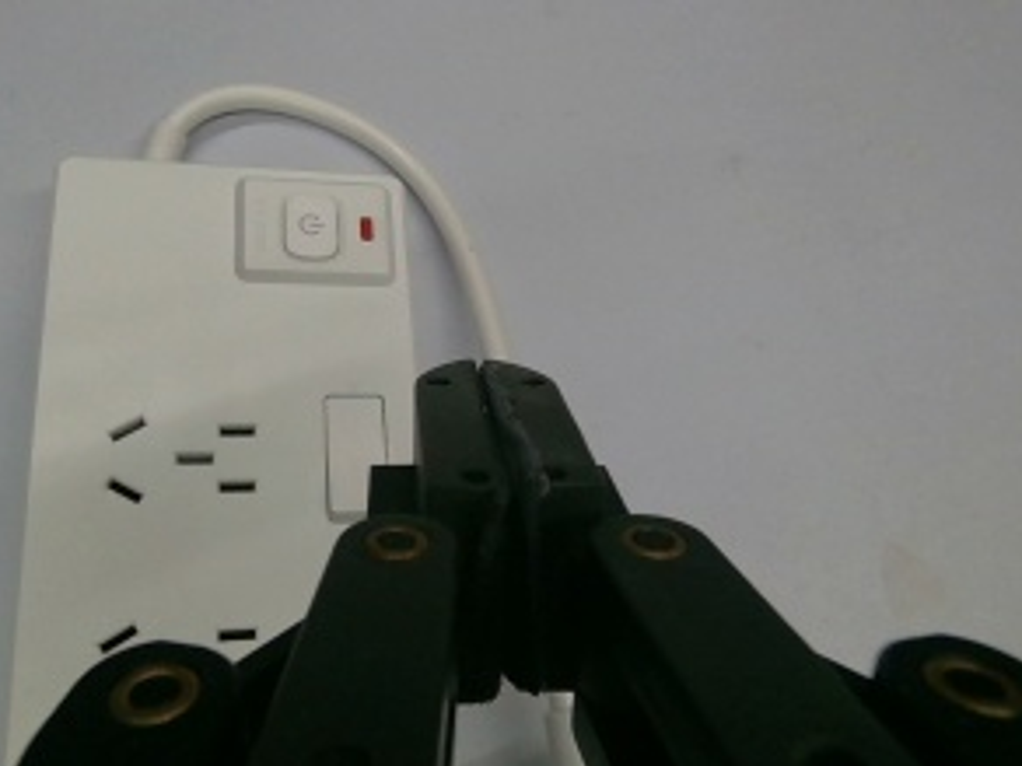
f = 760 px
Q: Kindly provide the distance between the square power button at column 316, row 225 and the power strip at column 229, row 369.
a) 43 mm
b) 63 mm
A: a) 43 mm
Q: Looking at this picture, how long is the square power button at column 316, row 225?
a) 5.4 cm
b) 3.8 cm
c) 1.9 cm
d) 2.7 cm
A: b) 3.8 cm
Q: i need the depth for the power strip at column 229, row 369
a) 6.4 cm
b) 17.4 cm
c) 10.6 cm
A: b) 17.4 cm
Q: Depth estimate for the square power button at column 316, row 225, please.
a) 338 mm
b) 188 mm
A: b) 188 mm
